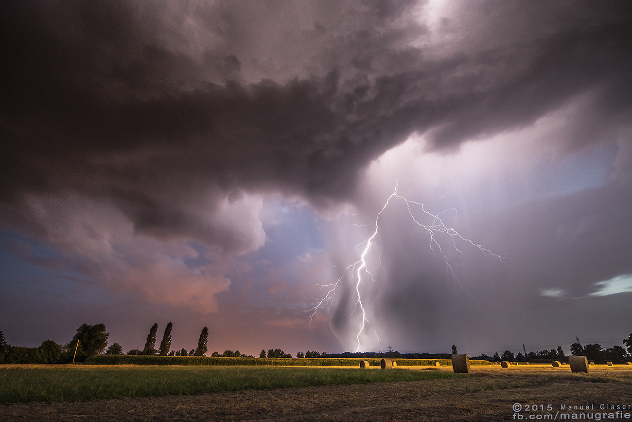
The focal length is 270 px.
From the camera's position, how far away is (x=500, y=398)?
9180 millimetres

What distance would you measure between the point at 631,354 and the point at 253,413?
381 feet

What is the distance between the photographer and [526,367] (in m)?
39.4

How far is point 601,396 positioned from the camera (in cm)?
940

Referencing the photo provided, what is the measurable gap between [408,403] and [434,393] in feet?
11.0

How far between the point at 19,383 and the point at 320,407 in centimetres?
1293

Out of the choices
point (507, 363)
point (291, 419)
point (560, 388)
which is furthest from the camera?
point (507, 363)

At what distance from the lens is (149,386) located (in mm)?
10656

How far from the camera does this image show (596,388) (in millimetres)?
12164

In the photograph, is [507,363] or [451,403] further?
[507,363]

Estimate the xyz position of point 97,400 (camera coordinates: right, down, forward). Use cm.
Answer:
(-699, 607, 857)

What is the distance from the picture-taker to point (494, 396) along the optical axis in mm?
9648

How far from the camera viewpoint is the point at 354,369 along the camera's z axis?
92.4 ft

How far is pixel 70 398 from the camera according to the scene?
8.60 meters

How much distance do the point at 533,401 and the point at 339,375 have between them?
36.8 feet

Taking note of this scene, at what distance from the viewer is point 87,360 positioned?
2153 inches

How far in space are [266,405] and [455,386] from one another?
978 cm

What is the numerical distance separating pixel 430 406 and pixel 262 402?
17.0ft

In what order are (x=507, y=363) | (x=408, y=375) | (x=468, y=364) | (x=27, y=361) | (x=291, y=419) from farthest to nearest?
(x=27, y=361)
(x=507, y=363)
(x=468, y=364)
(x=408, y=375)
(x=291, y=419)

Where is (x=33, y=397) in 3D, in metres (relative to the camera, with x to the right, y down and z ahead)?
(-8.88, 5.85, 8.41)

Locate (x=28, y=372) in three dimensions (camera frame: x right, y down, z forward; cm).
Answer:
(-1911, 1073, 1780)

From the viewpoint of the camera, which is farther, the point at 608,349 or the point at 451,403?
the point at 608,349

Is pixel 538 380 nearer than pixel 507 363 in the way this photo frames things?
Yes
